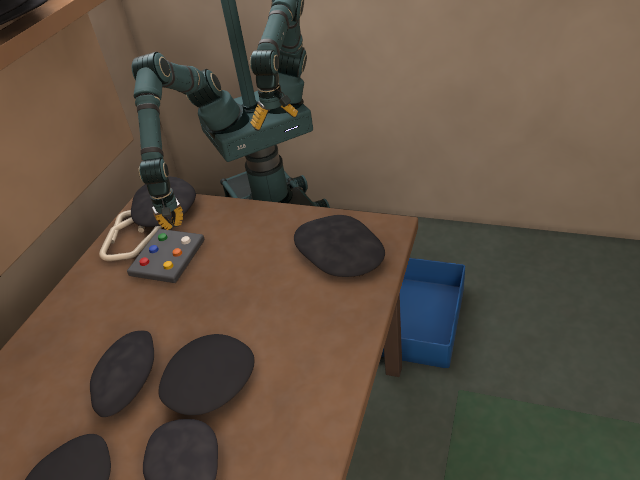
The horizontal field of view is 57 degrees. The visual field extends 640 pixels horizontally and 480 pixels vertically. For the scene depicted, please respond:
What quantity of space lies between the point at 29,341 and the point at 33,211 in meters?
0.552

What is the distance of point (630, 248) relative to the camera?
9.345 ft

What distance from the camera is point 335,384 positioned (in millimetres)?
1533

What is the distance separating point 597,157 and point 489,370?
3.580 feet

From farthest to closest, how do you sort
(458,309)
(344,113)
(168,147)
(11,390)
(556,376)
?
(168,147), (344,113), (458,309), (556,376), (11,390)

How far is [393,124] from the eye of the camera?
287.4cm

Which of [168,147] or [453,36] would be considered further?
[168,147]

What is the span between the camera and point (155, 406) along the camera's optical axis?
5.068 ft

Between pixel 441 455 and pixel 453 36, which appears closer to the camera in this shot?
pixel 441 455

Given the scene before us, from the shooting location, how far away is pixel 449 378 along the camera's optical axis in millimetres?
2412

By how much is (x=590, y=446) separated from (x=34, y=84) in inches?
92.14

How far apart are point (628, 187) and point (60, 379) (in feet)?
8.111

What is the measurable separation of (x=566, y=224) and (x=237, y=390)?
6.829 ft

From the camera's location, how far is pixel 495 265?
2865mm

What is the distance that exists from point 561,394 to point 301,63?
1621 millimetres

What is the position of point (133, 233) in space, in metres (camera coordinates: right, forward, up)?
(-0.666, 2.113, 0.023)

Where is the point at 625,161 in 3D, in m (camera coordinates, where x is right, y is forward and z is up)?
(1.362, 2.639, 0.350)

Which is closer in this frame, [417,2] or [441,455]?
[441,455]

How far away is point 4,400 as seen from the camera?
161.5 cm

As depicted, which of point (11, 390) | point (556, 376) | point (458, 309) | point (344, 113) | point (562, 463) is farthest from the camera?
point (344, 113)

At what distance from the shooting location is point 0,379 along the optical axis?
1.673 m

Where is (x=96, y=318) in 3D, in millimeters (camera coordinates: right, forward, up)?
(-684, 1813, -240)

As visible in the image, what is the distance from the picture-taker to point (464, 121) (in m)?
2.749
